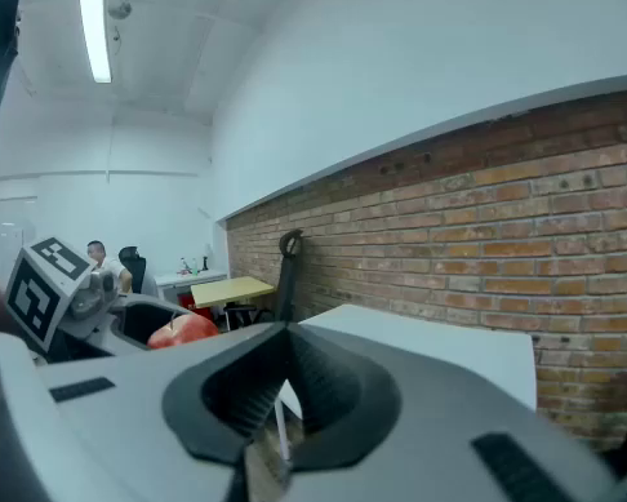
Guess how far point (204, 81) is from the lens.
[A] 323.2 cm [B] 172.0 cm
[B]
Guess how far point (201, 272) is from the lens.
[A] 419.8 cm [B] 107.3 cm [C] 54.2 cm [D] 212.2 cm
[D]
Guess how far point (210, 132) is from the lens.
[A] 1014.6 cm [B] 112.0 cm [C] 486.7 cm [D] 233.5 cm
[D]
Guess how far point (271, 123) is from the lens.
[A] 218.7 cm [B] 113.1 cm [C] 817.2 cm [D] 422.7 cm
[B]
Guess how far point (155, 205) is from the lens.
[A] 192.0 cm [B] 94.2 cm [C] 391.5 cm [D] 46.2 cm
[A]
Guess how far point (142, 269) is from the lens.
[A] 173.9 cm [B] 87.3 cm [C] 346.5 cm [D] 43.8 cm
[A]
